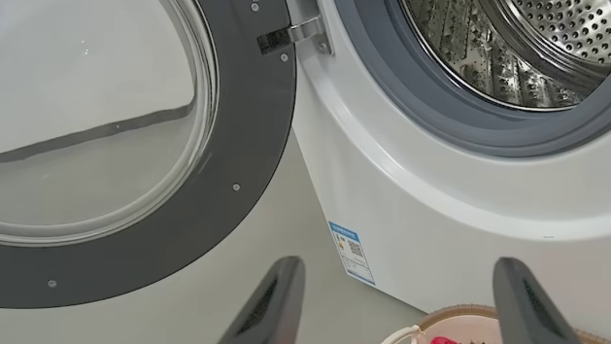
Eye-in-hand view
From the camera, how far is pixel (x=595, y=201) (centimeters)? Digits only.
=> 37
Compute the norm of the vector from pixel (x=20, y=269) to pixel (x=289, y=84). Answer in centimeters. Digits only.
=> 32
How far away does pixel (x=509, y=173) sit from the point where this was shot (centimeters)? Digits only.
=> 44
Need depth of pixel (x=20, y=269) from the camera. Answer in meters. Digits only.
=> 0.50
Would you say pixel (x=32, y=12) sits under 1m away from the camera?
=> yes
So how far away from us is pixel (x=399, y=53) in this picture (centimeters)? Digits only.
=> 51
